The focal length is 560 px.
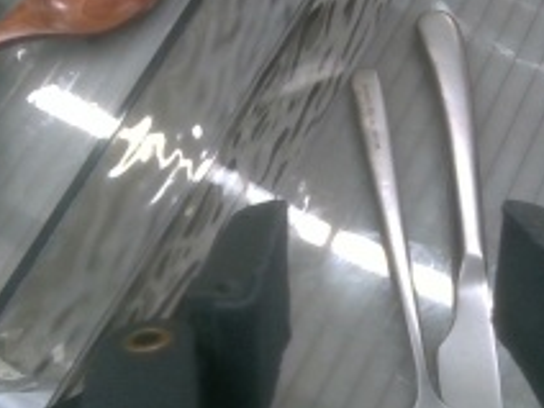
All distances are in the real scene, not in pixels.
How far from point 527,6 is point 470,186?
0.092 m

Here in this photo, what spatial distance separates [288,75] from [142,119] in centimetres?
4.5

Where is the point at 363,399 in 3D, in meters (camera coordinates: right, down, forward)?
(0.033, 0.069, 0.195)

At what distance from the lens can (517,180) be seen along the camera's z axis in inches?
8.30

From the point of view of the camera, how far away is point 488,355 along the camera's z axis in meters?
0.191

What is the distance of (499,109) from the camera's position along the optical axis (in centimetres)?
22.0

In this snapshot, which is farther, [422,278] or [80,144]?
[80,144]

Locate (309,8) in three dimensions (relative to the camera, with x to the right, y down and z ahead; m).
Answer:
(0.011, -0.057, 0.162)

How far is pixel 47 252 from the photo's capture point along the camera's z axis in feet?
0.493

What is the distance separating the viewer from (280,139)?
0.633 feet

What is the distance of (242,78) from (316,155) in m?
0.041

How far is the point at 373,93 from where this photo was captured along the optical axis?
22.5 cm

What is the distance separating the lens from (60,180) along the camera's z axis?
0.766 feet

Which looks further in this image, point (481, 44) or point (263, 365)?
point (481, 44)

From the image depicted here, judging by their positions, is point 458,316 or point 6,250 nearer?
point 458,316

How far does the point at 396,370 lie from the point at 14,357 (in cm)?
12.1

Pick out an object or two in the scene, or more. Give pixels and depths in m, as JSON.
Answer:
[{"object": "shiny metal fork", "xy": [411, 334], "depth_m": 0.197}]

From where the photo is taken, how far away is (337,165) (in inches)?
8.70
